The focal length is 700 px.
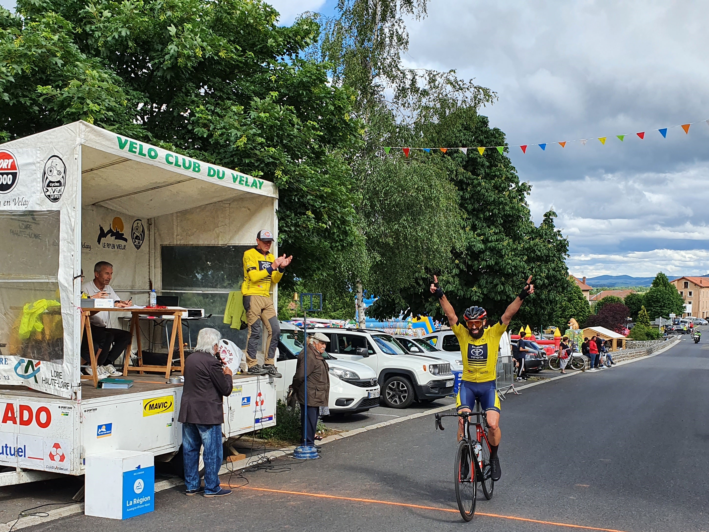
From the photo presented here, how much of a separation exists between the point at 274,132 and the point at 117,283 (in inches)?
135

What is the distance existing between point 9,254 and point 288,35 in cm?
787

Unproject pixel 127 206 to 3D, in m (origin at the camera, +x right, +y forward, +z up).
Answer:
(-3.25, 10.08, 0.85)

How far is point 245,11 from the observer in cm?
1252

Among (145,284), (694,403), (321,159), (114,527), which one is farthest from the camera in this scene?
(694,403)

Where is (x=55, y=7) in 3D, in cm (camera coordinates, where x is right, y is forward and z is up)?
(-499, 1177, 431)

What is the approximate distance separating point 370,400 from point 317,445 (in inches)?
108

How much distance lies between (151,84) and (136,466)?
7.77m

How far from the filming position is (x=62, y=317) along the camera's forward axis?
6475 mm

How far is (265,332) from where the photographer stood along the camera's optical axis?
31.1ft

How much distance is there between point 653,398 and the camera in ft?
62.8

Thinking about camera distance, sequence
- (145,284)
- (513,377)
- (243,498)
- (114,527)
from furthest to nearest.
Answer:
(513,377) → (145,284) → (243,498) → (114,527)

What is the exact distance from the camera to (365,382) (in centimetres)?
1340

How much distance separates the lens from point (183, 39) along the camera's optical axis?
11.2m

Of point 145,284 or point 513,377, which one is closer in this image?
point 145,284

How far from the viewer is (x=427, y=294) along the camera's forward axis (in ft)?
85.2

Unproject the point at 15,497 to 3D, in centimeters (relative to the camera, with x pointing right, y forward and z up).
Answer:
(-332, 691, -227)

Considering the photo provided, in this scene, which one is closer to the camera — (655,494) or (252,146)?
(655,494)

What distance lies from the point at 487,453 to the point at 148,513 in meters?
3.27

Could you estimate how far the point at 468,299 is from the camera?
83.8 feet

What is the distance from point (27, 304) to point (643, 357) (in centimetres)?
5441

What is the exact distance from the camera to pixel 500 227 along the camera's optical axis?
25.7 m

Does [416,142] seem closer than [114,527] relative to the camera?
No
